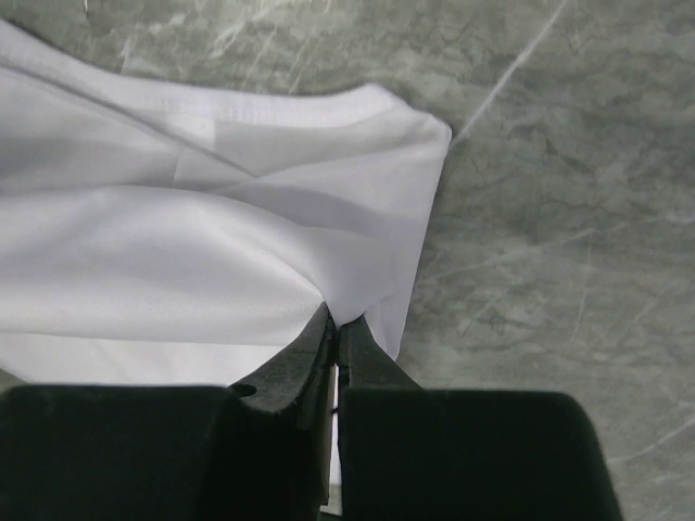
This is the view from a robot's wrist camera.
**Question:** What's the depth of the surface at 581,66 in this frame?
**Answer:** 18 centimetres

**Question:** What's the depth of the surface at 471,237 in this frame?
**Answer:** 22 centimetres

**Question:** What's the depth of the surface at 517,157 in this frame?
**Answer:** 20 centimetres

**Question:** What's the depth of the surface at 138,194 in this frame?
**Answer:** 18 centimetres

